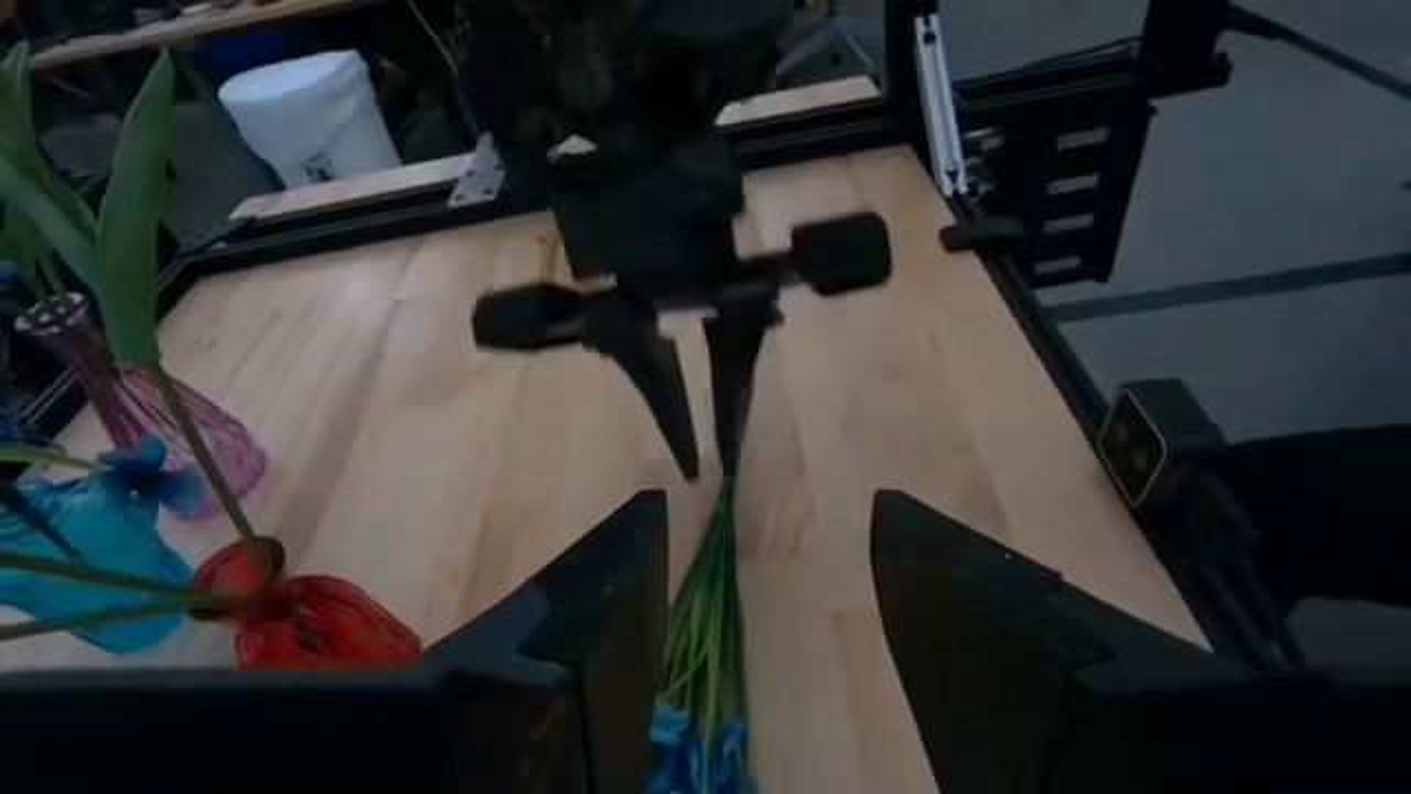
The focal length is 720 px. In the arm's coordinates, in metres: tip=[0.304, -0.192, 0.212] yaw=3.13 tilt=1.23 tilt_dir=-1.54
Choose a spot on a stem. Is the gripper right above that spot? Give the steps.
Stem: pixel (155, 367)
Going straight down, the gripper lands: below the image
Error right in the image ≈ -0.209 m
Error up in the image ≈ 0.125 m
Image right, in the arm's axes = (cos(yaw), sin(yaw)) = (cos(3.13), sin(3.13)) = (-1.000, 0.012)
Image up, in the arm's axes = (-sin(yaw), cos(yaw)) = (-0.012, -1.000)
Move = error right × image right + error up × image up = -0.209 × (-1.000, 0.012) + 0.125 × (-0.012, -1.000) = (0.207, -0.128) m
Goal = tip + move = (0.304, -0.192) + (0.207, -0.128) = (0.511, -0.320) m
Length of the move = √(0.207² + (-0.128)²) = 0.243 m
Lined up (within 0.02 m)? 0.243 ≥ 0.02, so no
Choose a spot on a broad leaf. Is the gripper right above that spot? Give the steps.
Broad leaf: pixel (135, 201)
Going straight down, the gripper lands: below the image
Error right in the image ≈ -0.196 m
Error up in the image ≈ 0.144 m
Image right, in the arm's axes = (cos(yaw), sin(yaw)) = (cos(3.13), sin(3.13)) = (-1.000, 0.012)
Image up, in the arm's axes = (-sin(yaw), cos(yaw)) = (-0.012, -1.000)
Move = error right × image right + error up × image up = -0.196 × (-1.000, 0.012) + 0.144 × (-0.012, -1.000) = (0.194, -0.146) m
Goal = tip + move = (0.304, -0.192) + (0.194, -0.146) = (0.498, -0.338) m
Length of the move = √(0.194² + (-0.146)²) = 0.243 m
Lined up (within 0.02 m)? 0.243 ≥ 0.02, so no
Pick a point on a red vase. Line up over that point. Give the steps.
Red vase: pixel (311, 625)
Going straight down, the gripper lands: below the image
Error right in the image ≈ -0.194 m
Error up in the image ≈ 0.095 m
Image right, in the arm's axes = (cos(yaw), sin(yaw)) = (cos(3.13), sin(3.13)) = (-1.000, 0.012)
Image up, in the arm's axes = (-sin(yaw), cos(yaw)) = (-0.012, -1.000)
Move = error right × image right + error up × image up = -0.194 × (-1.000, 0.012) + 0.095 × (-0.012, -1.000) = (0.193, -0.097) m
Goal = tip + move = (0.304, -0.192) + (0.193, -0.097) = (0.497, -0.289) m
Length of the move = √(0.193² + (-0.097)²) = 0.216 m
Lined up before the move (within 0.02 m)? 0.216 ≥ 0.02, so no
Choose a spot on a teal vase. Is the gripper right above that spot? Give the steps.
Teal vase: pixel (100, 532)
Going straight down, the gripper lands: below the image
Error right in the image ≈ -0.350 m
Error up in the image ≈ 0.167 m
Image right, in the arm's axes = (cos(yaw), sin(yaw)) = (cos(3.13), sin(3.13)) = (-1.000, 0.012)
Image up, in the arm's axes = (-sin(yaw), cos(yaw)) = (-0.012, -1.000)
Move = error right × image right + error up × image up = -0.350 × (-1.000, 0.012) + 0.167 × (-0.012, -1.000) = (0.348, -0.171) m
Goal = tip + move = (0.304, -0.192) + (0.348, -0.171) = (0.652, -0.363) m
Length of the move = √(0.348² + (-0.171)²) = 0.388 m
Lined up (within 0.02 m)? 0.388 ≥ 0.02, so no
